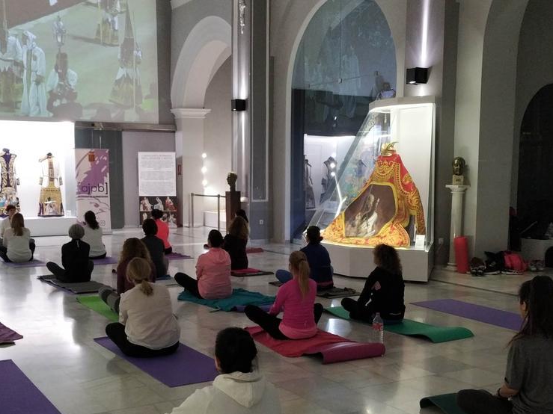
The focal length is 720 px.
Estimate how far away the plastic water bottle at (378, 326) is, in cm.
721.5
